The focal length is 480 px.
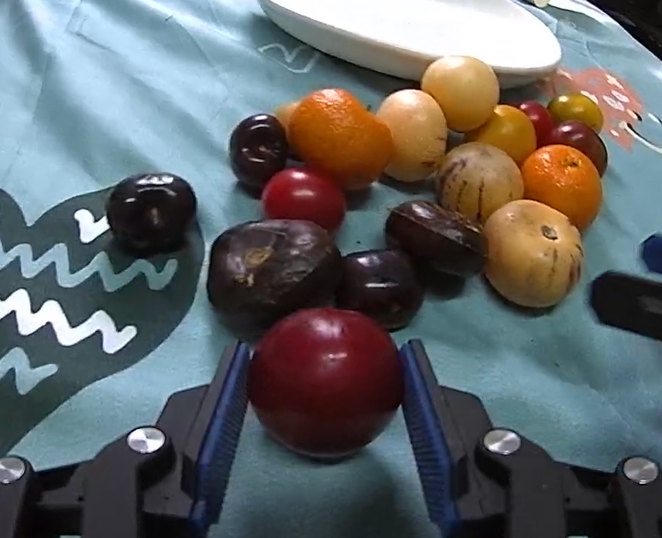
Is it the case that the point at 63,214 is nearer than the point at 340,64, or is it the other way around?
the point at 63,214

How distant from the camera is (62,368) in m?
0.133

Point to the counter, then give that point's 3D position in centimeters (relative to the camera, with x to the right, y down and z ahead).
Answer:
[90,49], at (-16.1, -14.4, 26.4)

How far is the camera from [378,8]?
1.207 ft

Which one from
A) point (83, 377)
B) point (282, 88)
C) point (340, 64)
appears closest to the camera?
point (83, 377)

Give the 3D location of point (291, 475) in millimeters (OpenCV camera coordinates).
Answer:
(-11, 61, 131)

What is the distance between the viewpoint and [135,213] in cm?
16.2

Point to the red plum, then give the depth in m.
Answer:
[327,391], 0.108 m

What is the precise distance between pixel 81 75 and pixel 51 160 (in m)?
0.081

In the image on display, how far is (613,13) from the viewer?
1.032m

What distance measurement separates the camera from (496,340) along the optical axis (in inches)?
6.92

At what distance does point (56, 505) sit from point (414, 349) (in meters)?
0.086

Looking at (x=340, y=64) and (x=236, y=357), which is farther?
(x=340, y=64)

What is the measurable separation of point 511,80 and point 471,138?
0.080 meters

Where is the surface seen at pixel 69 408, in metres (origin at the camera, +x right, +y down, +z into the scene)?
(-0.079, 0.044, 0.126)

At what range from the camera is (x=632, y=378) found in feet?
0.560

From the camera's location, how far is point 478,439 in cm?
7.9

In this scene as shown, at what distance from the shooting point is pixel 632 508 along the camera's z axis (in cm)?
5.6

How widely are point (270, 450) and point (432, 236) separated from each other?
9.1cm
